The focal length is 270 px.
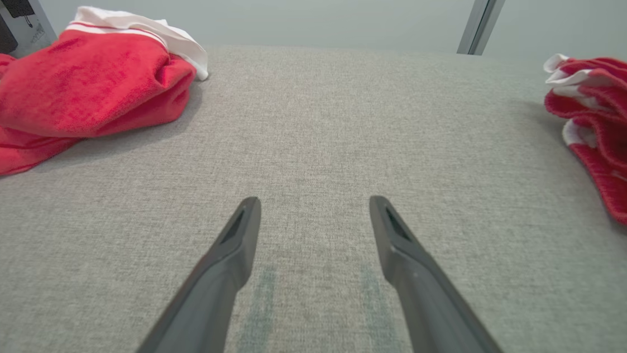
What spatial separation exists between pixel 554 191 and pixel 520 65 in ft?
0.781

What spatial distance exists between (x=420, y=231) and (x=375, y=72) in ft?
0.633

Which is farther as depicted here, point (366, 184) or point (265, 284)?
point (366, 184)

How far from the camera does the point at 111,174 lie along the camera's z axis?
0.176 meters

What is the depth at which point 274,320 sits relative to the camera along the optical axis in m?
0.119

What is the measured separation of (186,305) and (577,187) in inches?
8.69

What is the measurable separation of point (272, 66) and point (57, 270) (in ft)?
0.801

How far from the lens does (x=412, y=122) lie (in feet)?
0.692

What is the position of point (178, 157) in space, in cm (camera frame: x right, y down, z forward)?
(-8.9, -1.2, 18.5)

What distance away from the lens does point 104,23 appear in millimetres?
182

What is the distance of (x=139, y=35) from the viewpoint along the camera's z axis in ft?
0.616

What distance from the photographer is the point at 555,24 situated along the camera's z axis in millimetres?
559

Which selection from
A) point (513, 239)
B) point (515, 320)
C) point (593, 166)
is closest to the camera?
point (515, 320)

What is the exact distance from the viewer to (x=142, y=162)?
183mm

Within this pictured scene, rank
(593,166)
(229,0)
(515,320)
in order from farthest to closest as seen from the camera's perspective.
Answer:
(229,0) → (593,166) → (515,320)

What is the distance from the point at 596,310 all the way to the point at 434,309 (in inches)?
4.85

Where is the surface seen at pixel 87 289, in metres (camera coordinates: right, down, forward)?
(-0.104, 0.052, 0.128)

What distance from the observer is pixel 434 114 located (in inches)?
8.63

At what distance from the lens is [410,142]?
19.3 cm

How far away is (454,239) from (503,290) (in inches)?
1.20

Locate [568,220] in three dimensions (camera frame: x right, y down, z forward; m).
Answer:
(0.144, 0.025, 0.148)

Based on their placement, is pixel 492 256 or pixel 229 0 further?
pixel 229 0
